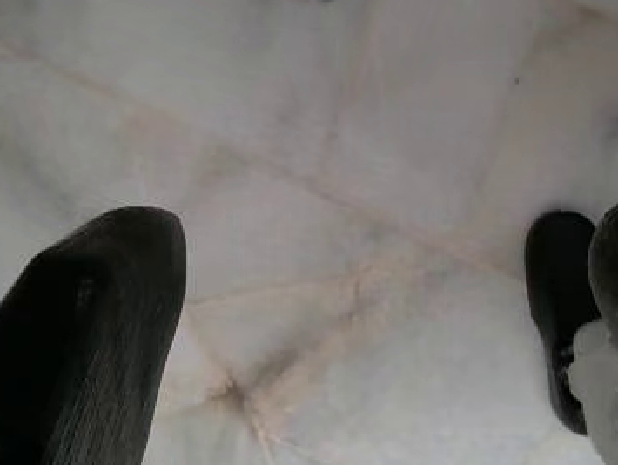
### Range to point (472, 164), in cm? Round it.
66

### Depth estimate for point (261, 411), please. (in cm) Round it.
72

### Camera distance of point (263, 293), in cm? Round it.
71

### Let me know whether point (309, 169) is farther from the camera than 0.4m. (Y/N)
Y.

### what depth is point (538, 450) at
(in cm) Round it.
67

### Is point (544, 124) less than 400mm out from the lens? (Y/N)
N.

